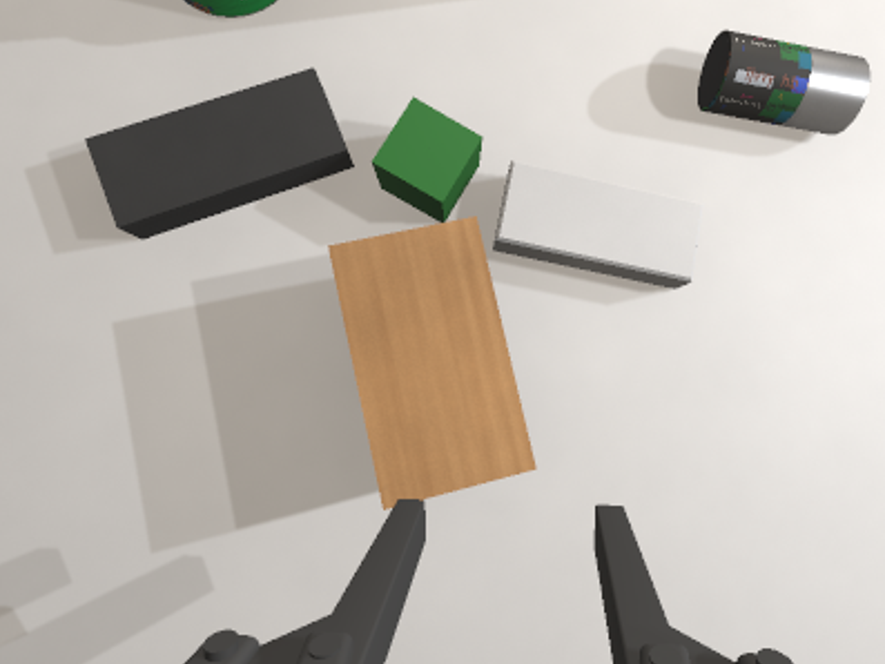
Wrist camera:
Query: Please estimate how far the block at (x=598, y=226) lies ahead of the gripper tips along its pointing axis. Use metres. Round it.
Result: Estimated 0.11 metres.
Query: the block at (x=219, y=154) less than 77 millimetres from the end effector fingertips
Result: no
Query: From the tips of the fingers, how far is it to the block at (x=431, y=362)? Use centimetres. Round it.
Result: Looks like 7 centimetres.
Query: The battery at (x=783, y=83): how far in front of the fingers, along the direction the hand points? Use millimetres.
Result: Still 134 millimetres.
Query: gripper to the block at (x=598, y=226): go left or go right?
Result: Right, I think.
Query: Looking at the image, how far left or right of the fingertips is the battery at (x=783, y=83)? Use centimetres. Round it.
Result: Roughly 11 centimetres right.
